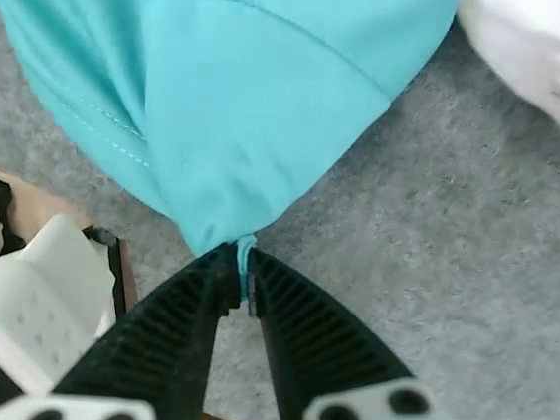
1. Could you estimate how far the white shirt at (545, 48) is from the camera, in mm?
~158 millimetres
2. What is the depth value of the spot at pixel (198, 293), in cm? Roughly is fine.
~11 centimetres
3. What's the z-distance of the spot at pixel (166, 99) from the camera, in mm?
~154 millimetres
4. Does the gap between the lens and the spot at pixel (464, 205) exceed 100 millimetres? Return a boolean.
True
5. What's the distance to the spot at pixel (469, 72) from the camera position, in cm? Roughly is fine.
~21 centimetres
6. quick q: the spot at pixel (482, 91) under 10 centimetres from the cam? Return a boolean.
False
